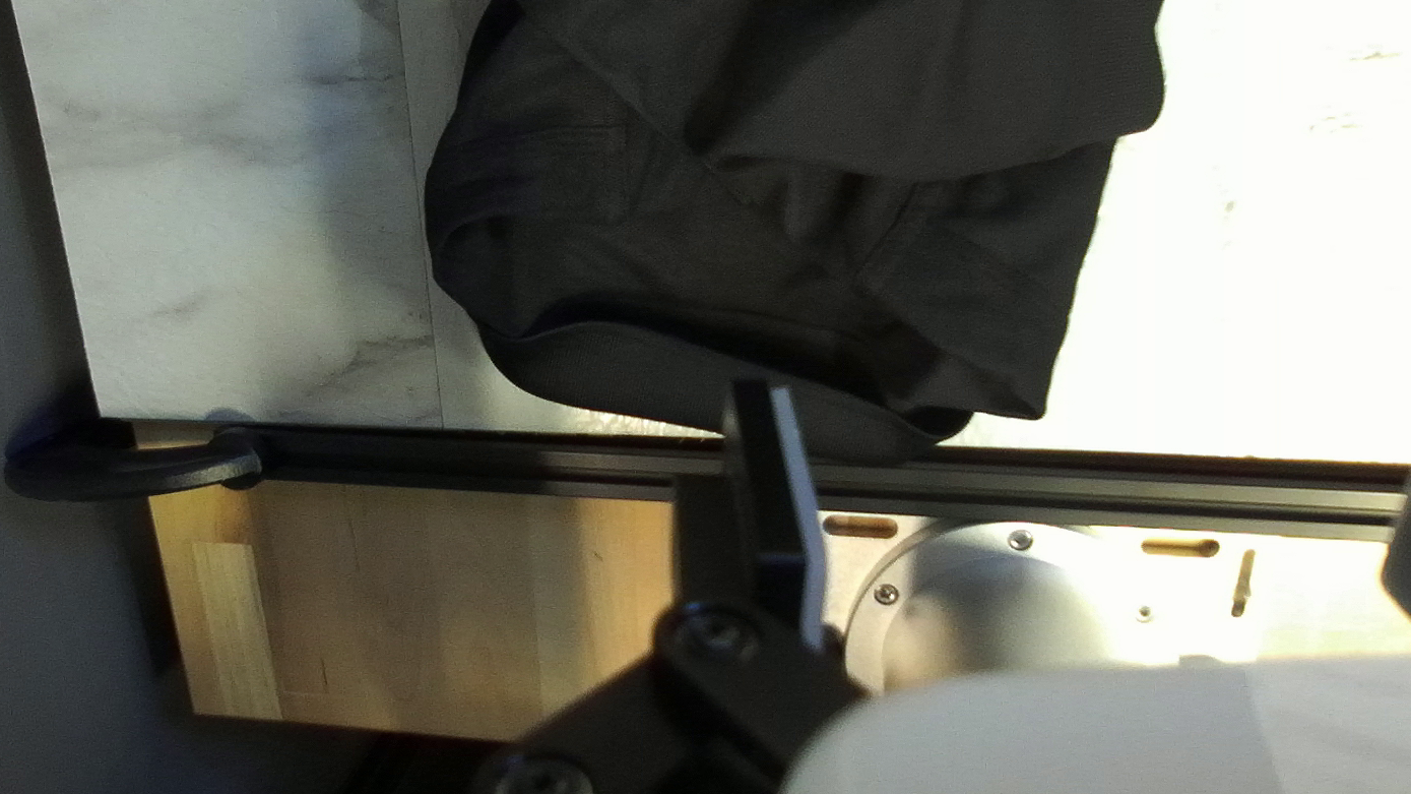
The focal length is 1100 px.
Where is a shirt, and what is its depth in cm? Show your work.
Pixel: (873, 102)
Opposite edges: (436, 155), (1111, 155)
Apparent size = 1111 − 436 = 675 px
Actual size ≈ 21.4 cm
Depth = focal length × actual size / apparent size = 1100 × 21.4 / 675 = 34.9 cm
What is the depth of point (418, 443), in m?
0.447
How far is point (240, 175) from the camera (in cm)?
42.6
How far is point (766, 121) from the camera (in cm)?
33.9
